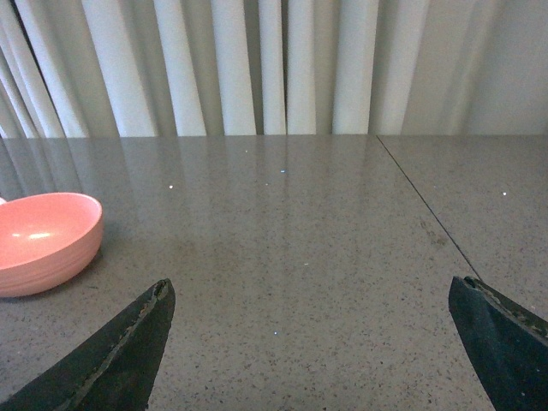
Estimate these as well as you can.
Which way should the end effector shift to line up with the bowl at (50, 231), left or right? left
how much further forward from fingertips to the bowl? roughly 24.1 cm
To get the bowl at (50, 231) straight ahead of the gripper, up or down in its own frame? down
